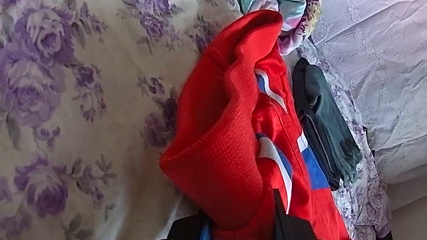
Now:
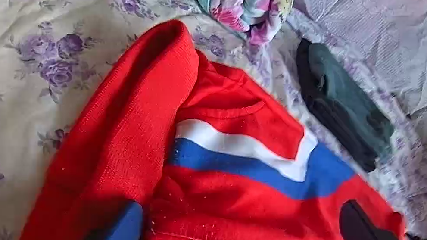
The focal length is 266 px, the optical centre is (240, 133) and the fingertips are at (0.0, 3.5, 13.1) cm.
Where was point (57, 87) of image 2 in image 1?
[152, 39]
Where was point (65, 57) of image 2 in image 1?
[157, 15]
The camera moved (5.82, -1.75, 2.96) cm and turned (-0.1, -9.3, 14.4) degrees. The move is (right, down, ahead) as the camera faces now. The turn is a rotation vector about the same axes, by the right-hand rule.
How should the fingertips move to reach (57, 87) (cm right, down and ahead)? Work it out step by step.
Same point in image 1: (152, 39)
Lens distortion: too large to triangulate
Estimated depth ≈ 11.5 cm
Right of the camera ≈ -9.6 cm
Down from the camera ≈ -2.4 cm
From the fingertips = (right, down, depth) - fingertips = (-9.6, -2.4, 11.5) - (0.0, 3.5, 13.1) = (-9.6, -5.9, -1.6) cm
Between the fingers? no
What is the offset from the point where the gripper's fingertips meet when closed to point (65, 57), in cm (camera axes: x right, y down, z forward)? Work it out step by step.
Same point in image 1: (157, 15)
Lens distortion: too large to triangulate
Estimated depth ≈ 12.5 cm
Right of the camera ≈ -10.1 cm
Down from the camera ≈ -4.3 cm
From the fingertips = (right, down, depth) - fingertips = (-10.1, -4.3, 12.5) - (0.0, 3.5, 13.1) = (-10.1, -7.8, -0.6) cm
Between the fingers? no
